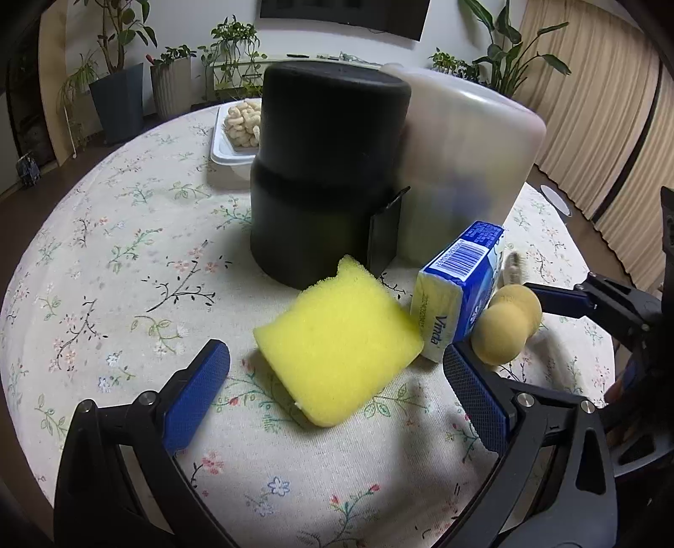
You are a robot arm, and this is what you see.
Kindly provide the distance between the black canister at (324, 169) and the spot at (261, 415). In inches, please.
Roughly 4.4 inches
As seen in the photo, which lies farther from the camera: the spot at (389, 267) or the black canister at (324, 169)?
The spot at (389, 267)
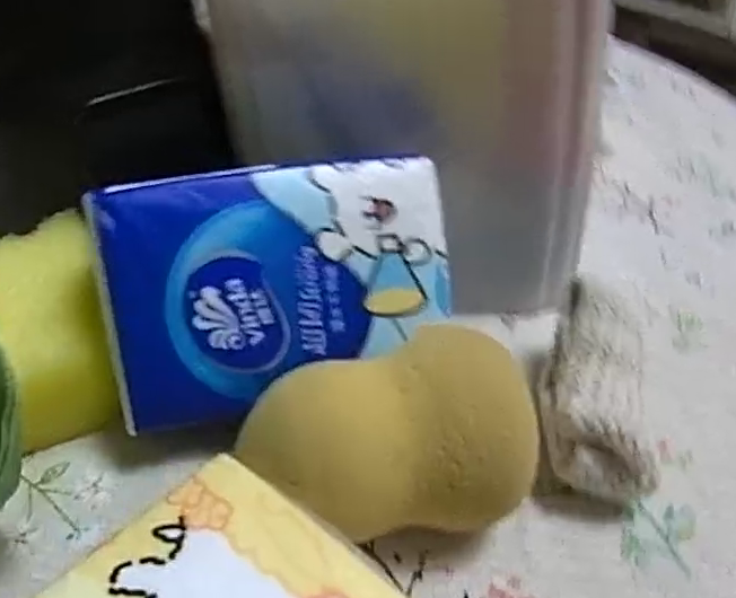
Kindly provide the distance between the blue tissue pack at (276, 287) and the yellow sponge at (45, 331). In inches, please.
Roughly 2.0 inches
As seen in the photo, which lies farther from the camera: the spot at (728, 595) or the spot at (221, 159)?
The spot at (221, 159)
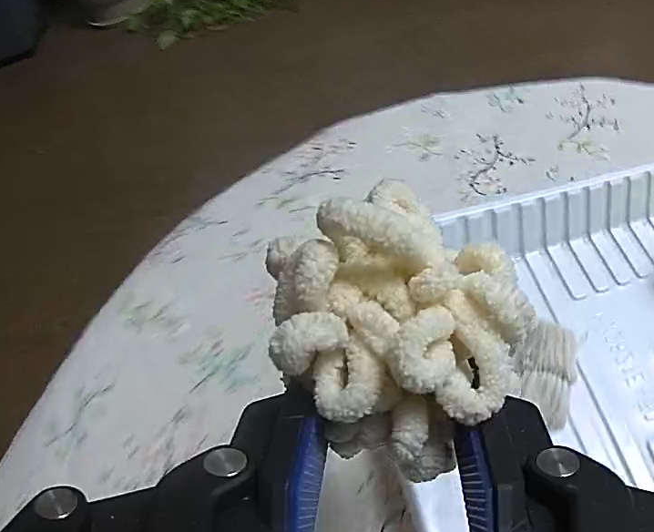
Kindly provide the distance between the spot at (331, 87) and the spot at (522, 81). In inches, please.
Roughly 16.5 inches
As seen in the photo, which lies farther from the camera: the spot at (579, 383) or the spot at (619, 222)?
The spot at (619, 222)
